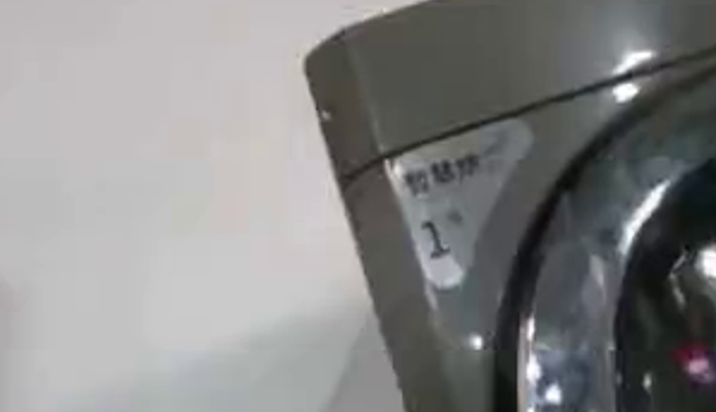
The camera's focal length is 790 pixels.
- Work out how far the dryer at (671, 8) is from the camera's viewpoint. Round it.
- 70cm or so.
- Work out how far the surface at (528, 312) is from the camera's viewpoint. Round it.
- 59cm or so.
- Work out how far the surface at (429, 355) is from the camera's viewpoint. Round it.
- 63cm or so.
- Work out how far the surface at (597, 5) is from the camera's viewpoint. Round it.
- 71cm or so.
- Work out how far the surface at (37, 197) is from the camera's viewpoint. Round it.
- 158cm or so.
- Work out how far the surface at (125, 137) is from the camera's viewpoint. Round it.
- 160cm or so.
